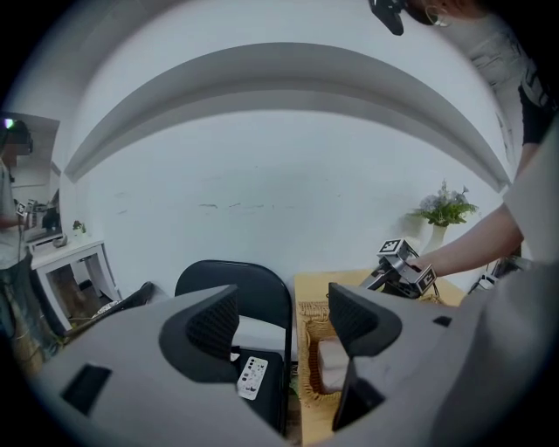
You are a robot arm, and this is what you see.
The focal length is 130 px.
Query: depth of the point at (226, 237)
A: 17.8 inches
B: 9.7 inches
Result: A
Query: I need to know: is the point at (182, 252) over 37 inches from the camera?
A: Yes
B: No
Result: B
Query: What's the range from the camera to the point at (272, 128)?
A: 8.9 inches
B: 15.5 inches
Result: B
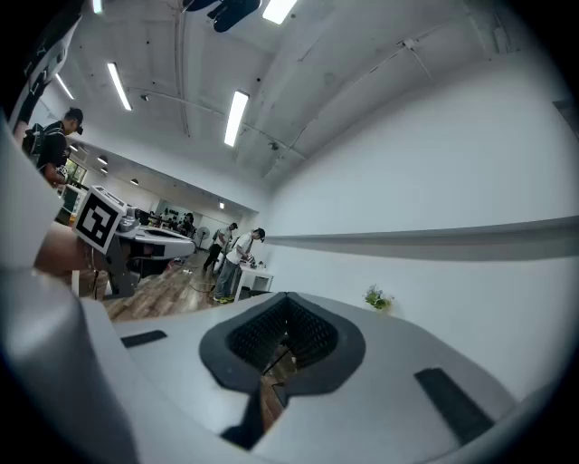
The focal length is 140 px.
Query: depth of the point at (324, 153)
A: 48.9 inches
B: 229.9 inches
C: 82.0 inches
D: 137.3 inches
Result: C
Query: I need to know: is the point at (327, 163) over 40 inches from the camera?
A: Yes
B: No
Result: A
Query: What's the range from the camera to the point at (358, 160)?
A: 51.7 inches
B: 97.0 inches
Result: A
